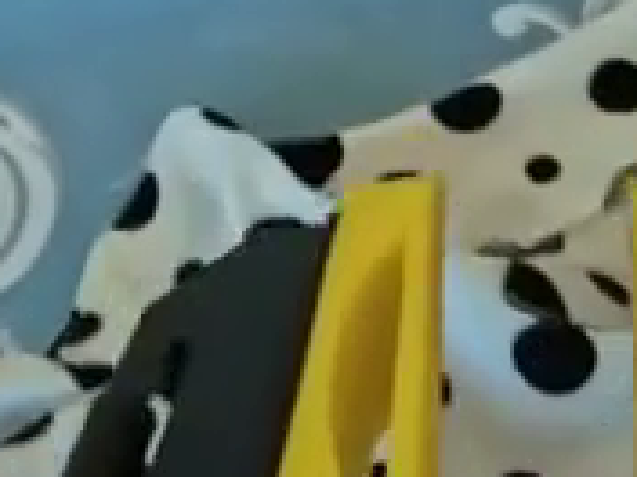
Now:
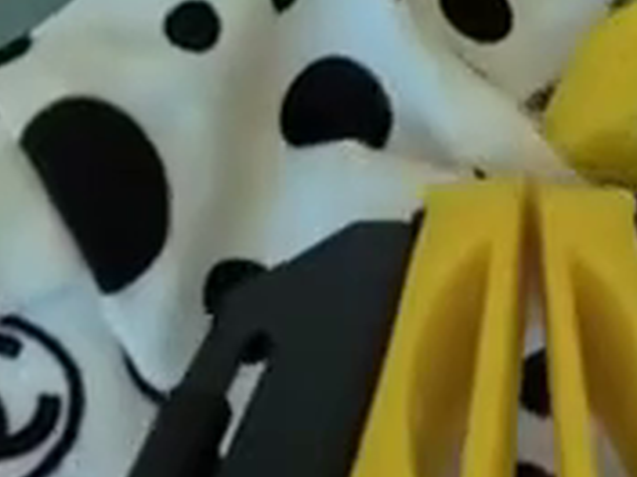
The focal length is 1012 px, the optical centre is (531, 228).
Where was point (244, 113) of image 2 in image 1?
hidden
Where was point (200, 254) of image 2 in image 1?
hidden
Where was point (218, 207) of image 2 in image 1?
hidden
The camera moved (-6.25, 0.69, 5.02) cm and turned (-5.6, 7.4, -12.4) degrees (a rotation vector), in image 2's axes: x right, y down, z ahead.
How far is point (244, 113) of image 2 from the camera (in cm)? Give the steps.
Same point in image 1: hidden, so can't triangulate
Depth ≈ 22.2 cm
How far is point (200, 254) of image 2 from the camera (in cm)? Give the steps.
Same point in image 1: hidden, so can't triangulate
Depth ≈ 21.0 cm
